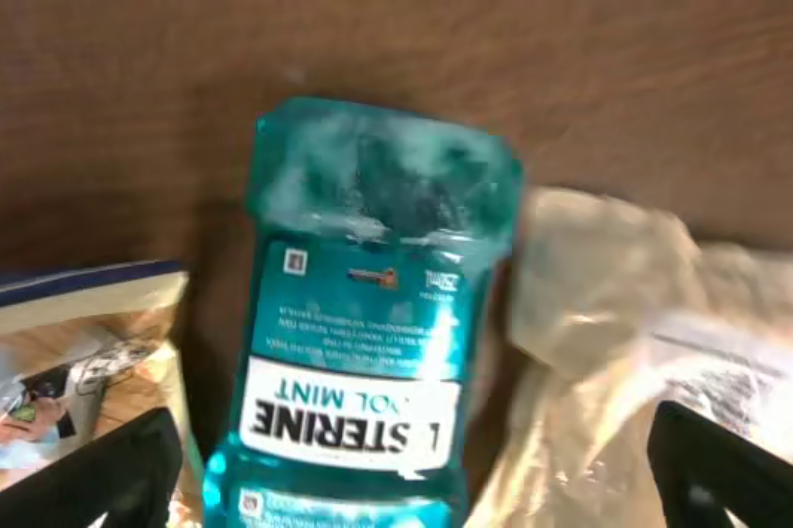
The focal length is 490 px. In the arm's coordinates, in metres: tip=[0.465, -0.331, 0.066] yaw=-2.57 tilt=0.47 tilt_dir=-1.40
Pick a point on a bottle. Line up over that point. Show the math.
Bottle: at (365, 320)
Spot straight below the gripper: (391, 388)
Error right in the image ≈ -0.008 m
Error up in the image ≈ 0.018 m
Image right, in the arm's axes = (cos(yaw), sin(yaw)) = (cos(-2.57), sin(-2.57)) = (-0.841, -0.541)
Image up, in the arm's axes = (-sin(yaw), cos(yaw)) = (0.541, -0.841)
Move = error right × image right + error up × image up = -0.008 × (-0.841, -0.541) + 0.018 × (0.541, -0.841) = (0.016, -0.011) m
Goal = tip + move = (0.465, -0.331) + (0.016, -0.011) = (0.481, -0.342) m
Distance to move = √(0.016² + (-0.011)²) = 0.019 m
Already lined up (within 0.02 m)? 0.019 < 0.02, so yes
